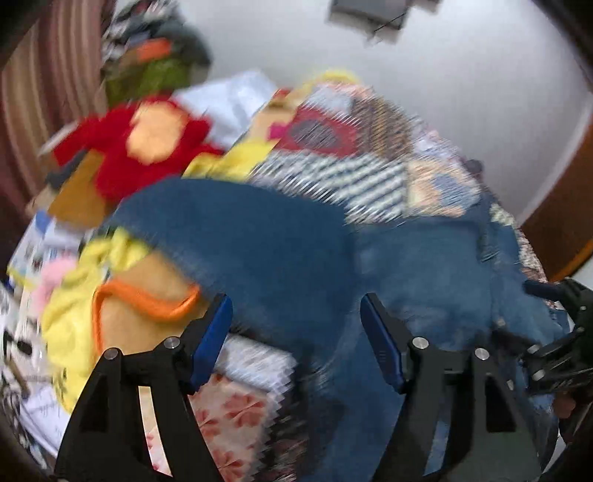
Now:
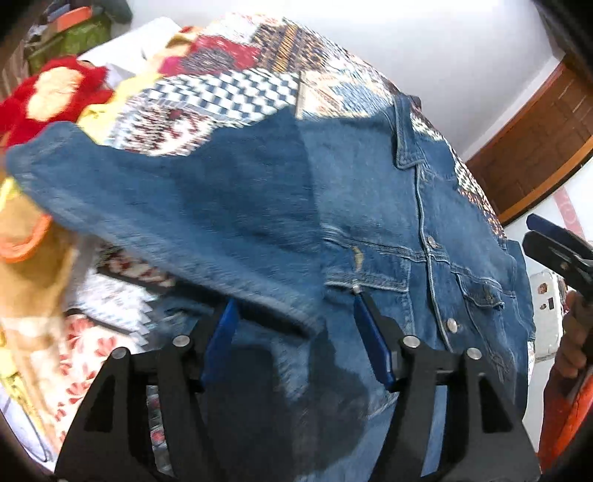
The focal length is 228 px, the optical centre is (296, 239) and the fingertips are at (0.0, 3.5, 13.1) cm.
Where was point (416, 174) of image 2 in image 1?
[491, 265]
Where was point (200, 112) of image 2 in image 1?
[325, 202]
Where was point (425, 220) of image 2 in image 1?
[497, 303]
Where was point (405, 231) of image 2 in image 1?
[481, 313]
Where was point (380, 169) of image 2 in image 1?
[468, 264]
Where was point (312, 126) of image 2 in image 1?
[425, 226]
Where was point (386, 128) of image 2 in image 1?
[475, 226]
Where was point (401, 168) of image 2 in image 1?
[482, 260]
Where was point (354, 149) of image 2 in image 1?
[453, 247]
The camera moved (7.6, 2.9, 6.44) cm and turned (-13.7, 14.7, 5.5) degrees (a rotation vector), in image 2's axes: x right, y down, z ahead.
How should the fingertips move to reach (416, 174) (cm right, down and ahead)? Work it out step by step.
In image 1: (491, 265)
Lens distortion: too large to triangulate
Depth ≈ 27.4 cm
Right of the camera ≈ 16.4 cm
Down from the camera ≈ -8.9 cm
From the fingertips = (right, down, depth) − fingertips = (16.4, -8.9, 27.4) − (0.0, 3.5, 13.1) = (16.4, -12.4, 14.3) cm
Between the fingers? no
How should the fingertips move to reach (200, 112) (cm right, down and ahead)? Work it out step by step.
In image 1: (325, 202)
Lens distortion: too large to triangulate
Depth ≈ 23.9 cm
Right of the camera ≈ -12.3 cm
Down from the camera ≈ -16.1 cm
From the fingertips = (right, down, depth) − fingertips = (-12.3, -16.1, 23.9) − (0.0, 3.5, 13.1) = (-12.3, -19.6, 10.8) cm
Between the fingers? no
